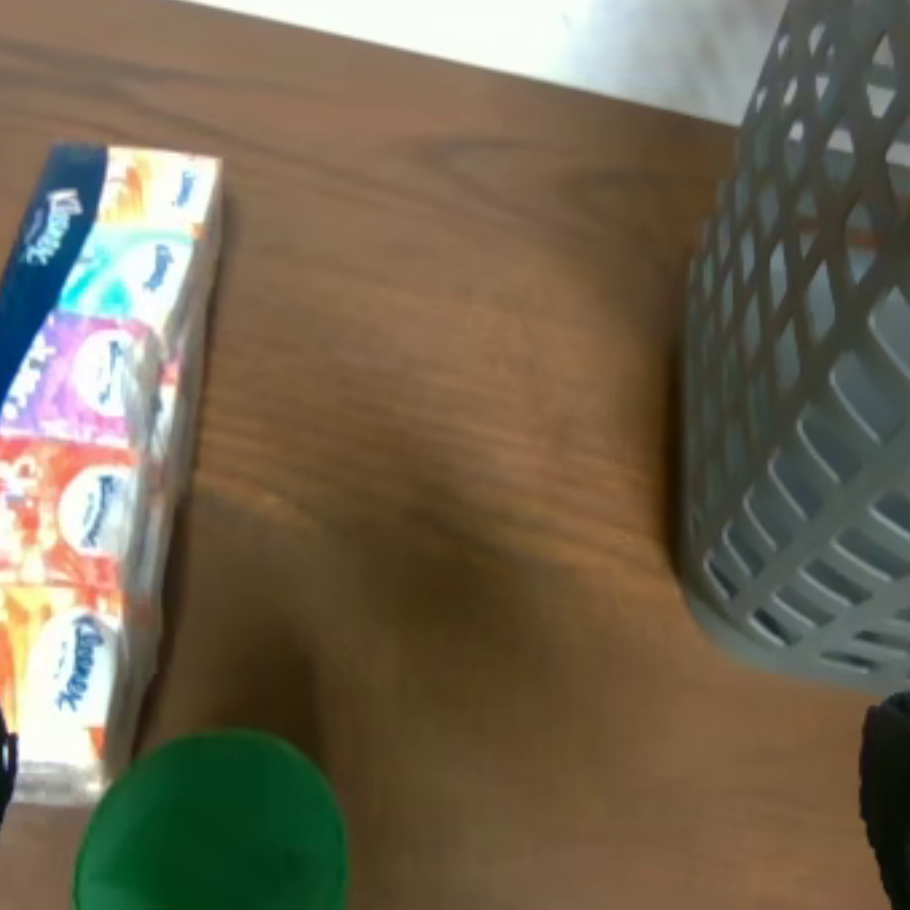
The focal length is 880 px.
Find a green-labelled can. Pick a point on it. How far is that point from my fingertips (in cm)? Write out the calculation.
Where the fingertips would meet: at (429, 736), depth ≈ 9.5 cm
Green-labelled can: at (213, 830), depth ≈ 21.4 cm
Forward = object depth − fingertip depth = 21.4 − 9.5 = 11.9 cm
Right of the fingertips ≈ -5.4 cm
Down from the fingertips ≈ 6.6 cm
Distance = √(forward² + right² + down²) = √(11.9² + (-5.4)² + 6.6²) = 14.6 cm
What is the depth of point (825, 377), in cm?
22.9
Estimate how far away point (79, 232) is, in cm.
35.1
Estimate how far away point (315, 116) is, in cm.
50.8
